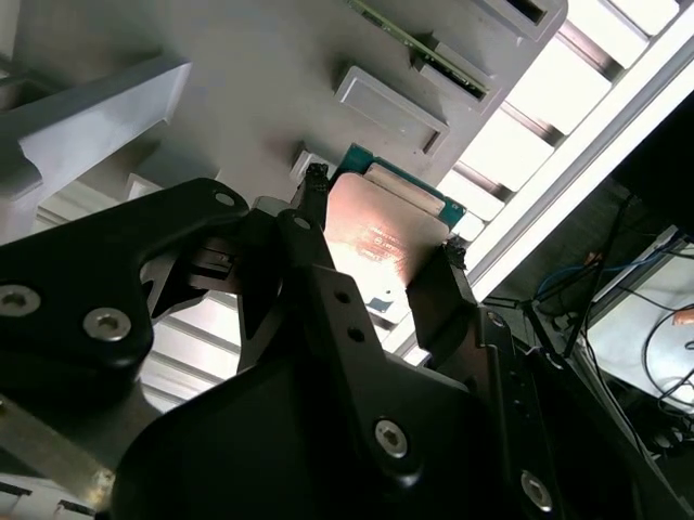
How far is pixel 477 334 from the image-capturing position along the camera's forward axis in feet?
0.356

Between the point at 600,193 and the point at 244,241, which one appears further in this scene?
the point at 600,193

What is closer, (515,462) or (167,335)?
(515,462)

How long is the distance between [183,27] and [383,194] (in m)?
0.140

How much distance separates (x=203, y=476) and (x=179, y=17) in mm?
209

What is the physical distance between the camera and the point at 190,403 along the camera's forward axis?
6.4 centimetres

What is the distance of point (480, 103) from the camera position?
193 millimetres

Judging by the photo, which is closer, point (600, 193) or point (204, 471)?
point (204, 471)

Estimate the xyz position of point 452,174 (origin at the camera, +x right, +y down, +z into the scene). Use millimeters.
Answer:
(61, -47, 244)

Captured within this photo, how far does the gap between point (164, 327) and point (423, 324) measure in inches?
9.18

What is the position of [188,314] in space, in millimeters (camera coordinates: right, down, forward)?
(-111, 40, 305)

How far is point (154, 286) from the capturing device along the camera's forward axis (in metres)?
0.092

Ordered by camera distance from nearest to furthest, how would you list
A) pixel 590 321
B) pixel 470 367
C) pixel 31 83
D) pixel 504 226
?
pixel 470 367 < pixel 31 83 < pixel 504 226 < pixel 590 321

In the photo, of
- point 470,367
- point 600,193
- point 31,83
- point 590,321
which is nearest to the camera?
point 470,367

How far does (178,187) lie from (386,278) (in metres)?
0.080

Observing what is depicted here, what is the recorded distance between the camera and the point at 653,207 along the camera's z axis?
38.53 inches

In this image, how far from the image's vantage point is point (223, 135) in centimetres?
22.8

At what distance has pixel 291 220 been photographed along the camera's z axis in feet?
0.356

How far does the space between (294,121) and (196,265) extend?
141 mm

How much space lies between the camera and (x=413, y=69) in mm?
207

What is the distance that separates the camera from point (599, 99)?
0.221 meters

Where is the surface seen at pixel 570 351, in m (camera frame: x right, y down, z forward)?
(0.542, 0.225, 1.025)

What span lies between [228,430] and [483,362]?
5.9 cm
